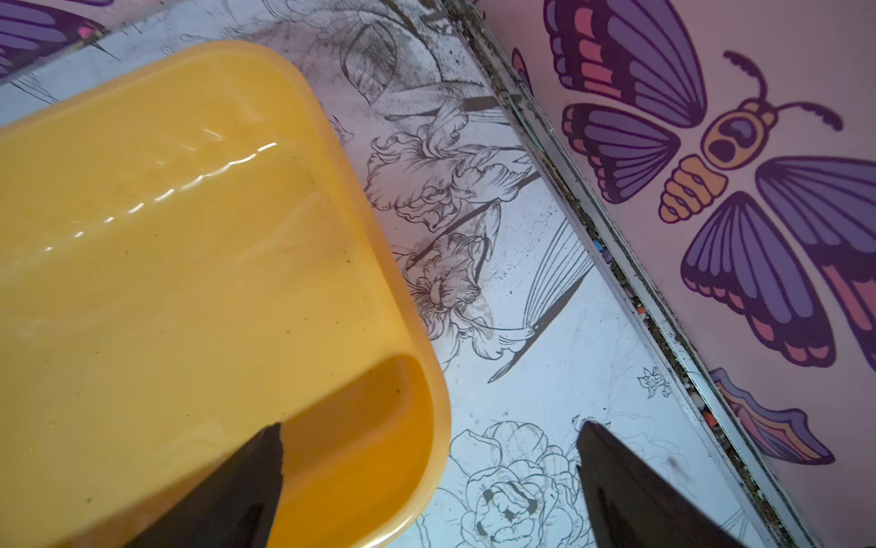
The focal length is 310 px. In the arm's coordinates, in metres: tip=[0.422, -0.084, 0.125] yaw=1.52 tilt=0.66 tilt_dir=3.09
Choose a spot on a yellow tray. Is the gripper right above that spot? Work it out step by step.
Yellow tray: at (208, 309)
Where the gripper would land: (432, 410)
Offset right in the picture ≈ -0.154 m
Offset up in the picture ≈ 0.045 m
Picture right, in the arm's axes = (cos(yaw), sin(yaw)) = (cos(1.52), sin(1.52)) = (0.051, 0.999)
Picture up, in the arm's axes = (-sin(yaw), cos(yaw)) = (-0.999, 0.051)
Move = offset right · picture right + offset up · picture up = -0.154 · (0.051, 0.999) + 0.045 · (-0.999, 0.051) = (-0.053, -0.152) m
New position = tip + move = (0.422, -0.084) + (-0.053, -0.152) = (0.369, -0.236) m
Length of the move = √((-0.053)² + (-0.152)²) = 0.161 m
Lined up (within 0.02 m)? 0.161 ≥ 0.02, so no
